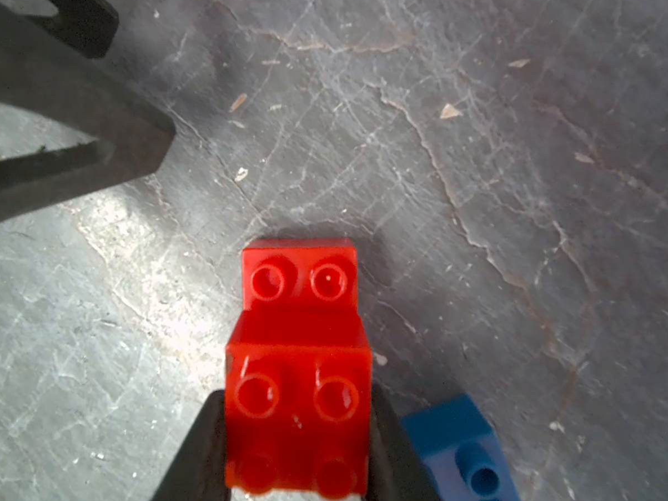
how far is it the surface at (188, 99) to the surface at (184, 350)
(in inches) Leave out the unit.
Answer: 3.0
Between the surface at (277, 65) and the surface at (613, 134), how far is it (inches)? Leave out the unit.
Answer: 4.1
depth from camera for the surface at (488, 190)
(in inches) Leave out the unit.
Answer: 4.8
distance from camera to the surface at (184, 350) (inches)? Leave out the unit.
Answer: 4.9
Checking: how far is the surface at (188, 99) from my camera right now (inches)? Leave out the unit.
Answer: 4.4
